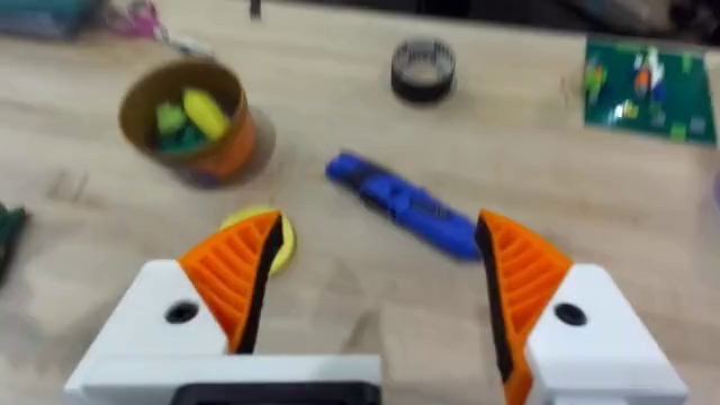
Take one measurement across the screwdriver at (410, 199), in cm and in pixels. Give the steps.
True size ≈ 5.0 cm
Edge pixels: (395, 223), (419, 186)
Size in pixels = √((419 - 395)² + (223 - 186)²) = 44 px
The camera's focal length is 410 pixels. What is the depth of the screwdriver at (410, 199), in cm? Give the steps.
Depth = focal length · true size / size in pixels = 410 · 5.0 / 44 = 46.6 cm
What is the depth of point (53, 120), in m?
0.572
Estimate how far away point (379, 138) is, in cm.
54.2
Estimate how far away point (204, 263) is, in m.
0.154
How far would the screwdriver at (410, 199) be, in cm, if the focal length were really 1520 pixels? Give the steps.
Depth = focal length · true size / size in pixels = 1520 · 5.0 / 44 = 172.7 cm
